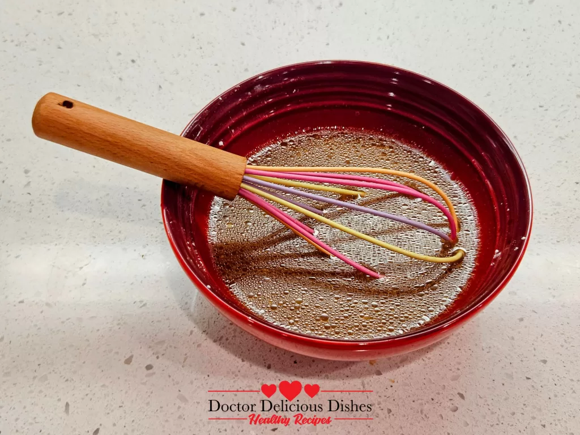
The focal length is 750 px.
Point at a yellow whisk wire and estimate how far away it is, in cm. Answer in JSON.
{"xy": [350, 230], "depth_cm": 37.2}
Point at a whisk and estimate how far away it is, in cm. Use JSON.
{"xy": [235, 174], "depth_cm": 36.4}
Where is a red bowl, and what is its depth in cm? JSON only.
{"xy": [361, 110], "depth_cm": 44.1}
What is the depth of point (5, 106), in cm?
47.9
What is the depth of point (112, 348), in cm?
38.8
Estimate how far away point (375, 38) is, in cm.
52.0
